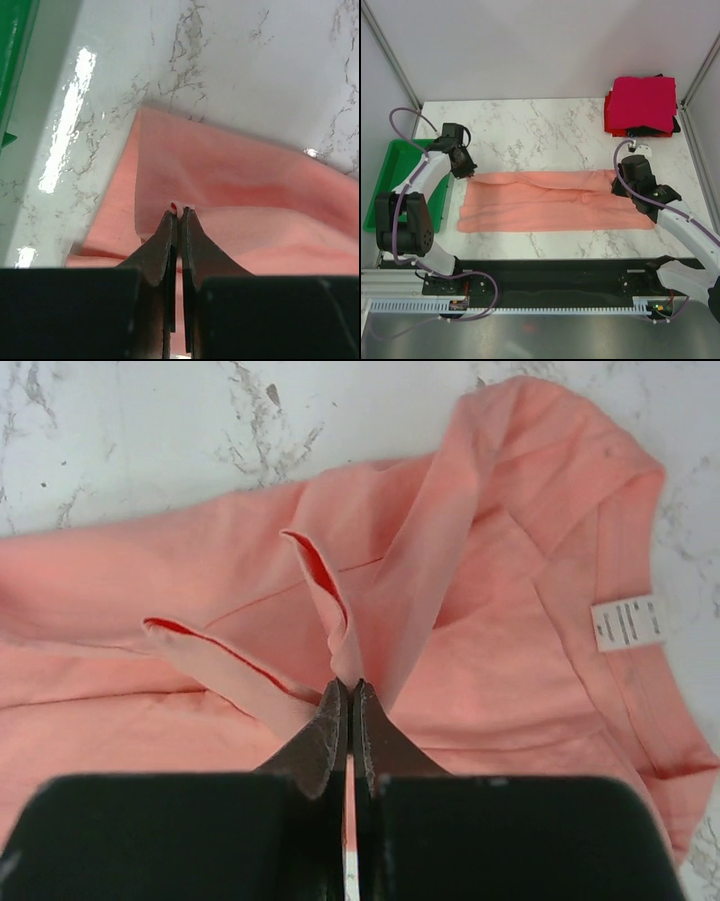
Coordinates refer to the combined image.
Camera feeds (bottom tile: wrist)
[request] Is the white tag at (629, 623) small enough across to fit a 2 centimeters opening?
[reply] No
